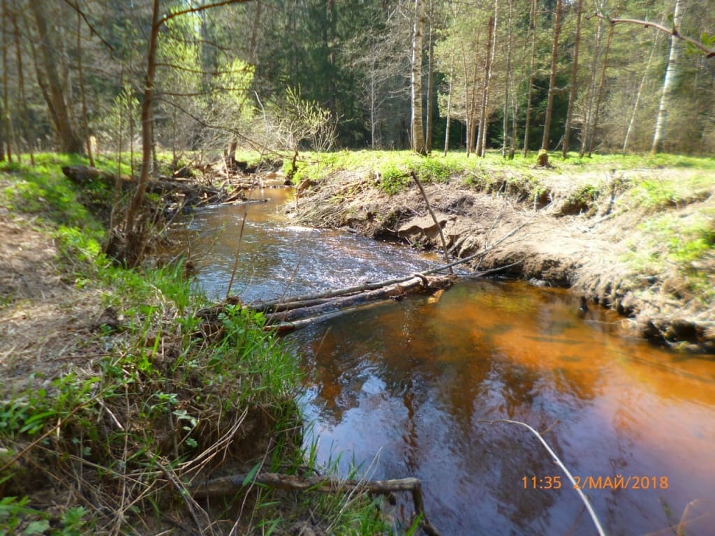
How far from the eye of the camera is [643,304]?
5535 mm

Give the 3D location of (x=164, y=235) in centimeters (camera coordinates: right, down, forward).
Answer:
(-305, -51, 602)

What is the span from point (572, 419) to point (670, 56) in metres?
14.6

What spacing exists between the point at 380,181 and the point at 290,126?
4.84 meters

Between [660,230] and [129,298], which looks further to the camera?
[660,230]

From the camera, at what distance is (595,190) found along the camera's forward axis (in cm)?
843

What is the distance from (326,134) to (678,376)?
1464 centimetres

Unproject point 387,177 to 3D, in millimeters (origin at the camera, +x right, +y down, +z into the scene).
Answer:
(904, -2754, 11602)

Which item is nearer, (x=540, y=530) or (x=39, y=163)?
(x=540, y=530)

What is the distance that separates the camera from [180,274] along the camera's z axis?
4.62 metres

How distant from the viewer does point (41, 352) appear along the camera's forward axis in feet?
7.14

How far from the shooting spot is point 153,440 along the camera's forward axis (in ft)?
6.69

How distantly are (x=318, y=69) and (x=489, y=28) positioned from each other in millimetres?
22917

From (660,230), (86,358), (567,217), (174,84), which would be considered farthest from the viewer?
(174,84)

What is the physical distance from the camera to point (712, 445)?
10.9 feet

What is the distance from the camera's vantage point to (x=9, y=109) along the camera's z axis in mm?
10148

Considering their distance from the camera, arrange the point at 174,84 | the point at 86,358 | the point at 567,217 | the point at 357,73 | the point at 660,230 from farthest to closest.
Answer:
the point at 357,73 > the point at 174,84 > the point at 567,217 > the point at 660,230 > the point at 86,358

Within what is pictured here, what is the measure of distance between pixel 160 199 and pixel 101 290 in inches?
80.8

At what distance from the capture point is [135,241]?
5020 mm

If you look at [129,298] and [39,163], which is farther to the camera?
[39,163]

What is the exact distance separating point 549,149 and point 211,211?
32.2 metres

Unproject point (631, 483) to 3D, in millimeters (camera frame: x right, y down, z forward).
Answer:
(2185, 1718, 3037)

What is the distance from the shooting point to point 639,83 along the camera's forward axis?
20422 mm
